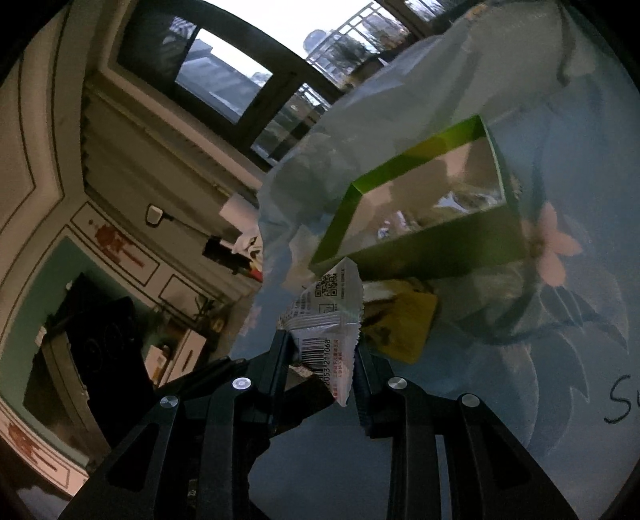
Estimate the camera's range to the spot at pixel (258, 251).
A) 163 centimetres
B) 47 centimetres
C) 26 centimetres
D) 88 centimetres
D

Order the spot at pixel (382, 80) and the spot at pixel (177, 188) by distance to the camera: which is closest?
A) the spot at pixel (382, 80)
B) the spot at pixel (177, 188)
A

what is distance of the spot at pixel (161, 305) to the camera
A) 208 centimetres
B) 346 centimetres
A

